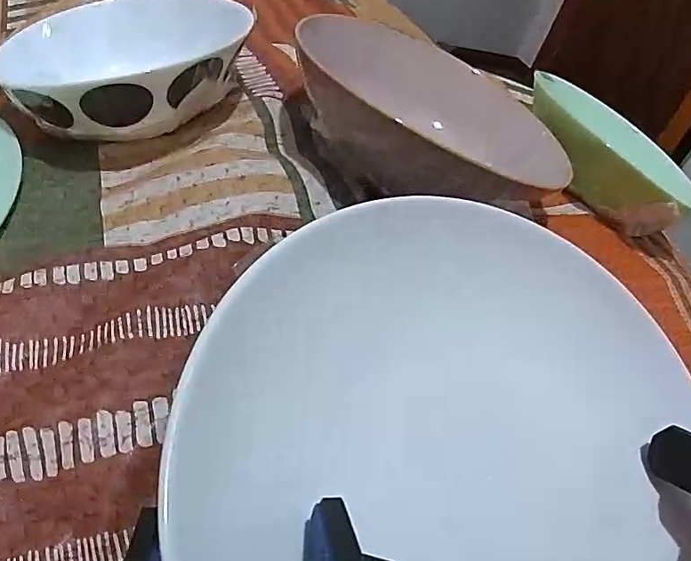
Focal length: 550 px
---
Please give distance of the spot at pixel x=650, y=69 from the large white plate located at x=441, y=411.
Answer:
Just about 213.7 centimetres.
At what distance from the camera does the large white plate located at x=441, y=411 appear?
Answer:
The large white plate located at x=441, y=411 sits about 15.5 centimetres away.
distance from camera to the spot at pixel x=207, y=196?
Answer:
The depth is 22.9 centimetres.
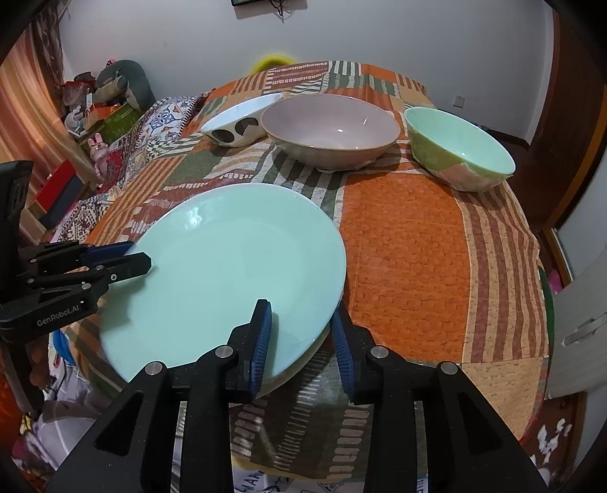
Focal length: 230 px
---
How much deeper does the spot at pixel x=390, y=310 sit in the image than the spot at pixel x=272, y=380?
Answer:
Something like 5.2 centimetres.
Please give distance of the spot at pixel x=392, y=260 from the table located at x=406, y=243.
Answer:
They're about 2.1 centimetres apart.
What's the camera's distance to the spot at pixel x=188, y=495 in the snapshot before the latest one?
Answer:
Somewhere near 9.9 centimetres.
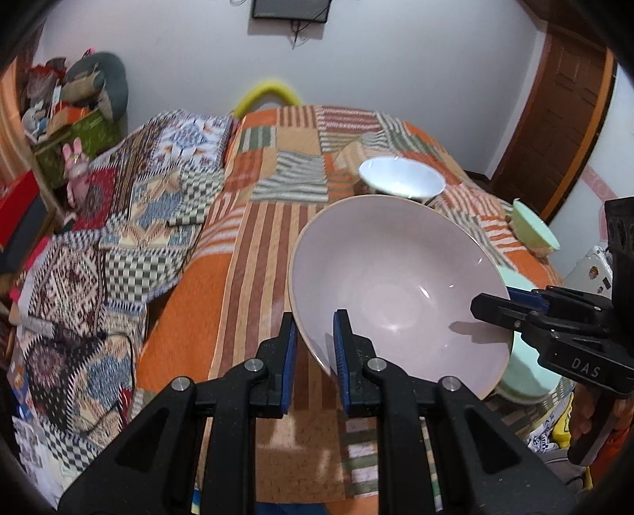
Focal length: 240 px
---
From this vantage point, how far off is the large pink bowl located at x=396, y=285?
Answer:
Somewhere near 18.9 centimetres.
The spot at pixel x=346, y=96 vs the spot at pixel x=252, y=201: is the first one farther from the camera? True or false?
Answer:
True
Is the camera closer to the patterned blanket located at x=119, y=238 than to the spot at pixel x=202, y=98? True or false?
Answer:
True
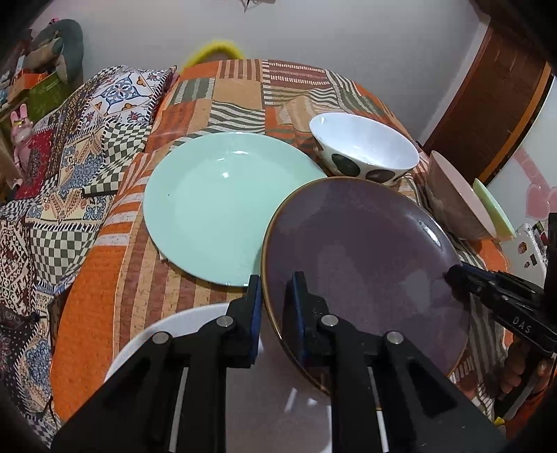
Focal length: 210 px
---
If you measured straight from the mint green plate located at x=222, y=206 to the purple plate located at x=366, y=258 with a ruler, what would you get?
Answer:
Best guess: 13.3 centimetres.
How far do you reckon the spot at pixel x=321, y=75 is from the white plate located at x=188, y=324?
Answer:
Somewhere around 69.1 centimetres.
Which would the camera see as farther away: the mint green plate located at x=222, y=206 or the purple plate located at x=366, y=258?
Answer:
The more distant is the mint green plate.
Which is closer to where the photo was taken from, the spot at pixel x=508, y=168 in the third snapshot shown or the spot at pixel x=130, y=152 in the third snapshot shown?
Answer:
The spot at pixel x=130, y=152 in the third snapshot shown is nearer the lens.
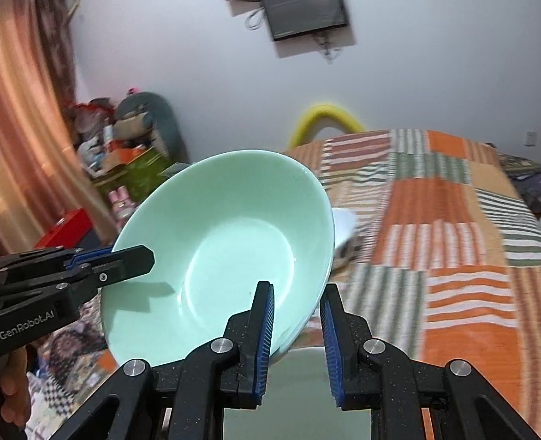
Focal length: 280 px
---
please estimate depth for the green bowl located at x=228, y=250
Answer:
It's about 18.9 centimetres away.
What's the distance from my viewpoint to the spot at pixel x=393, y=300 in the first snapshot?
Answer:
15.9 centimetres.
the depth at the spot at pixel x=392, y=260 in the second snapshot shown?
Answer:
16.7 centimetres or so.
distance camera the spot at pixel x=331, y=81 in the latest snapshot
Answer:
About 134.9 centimetres from the camera.
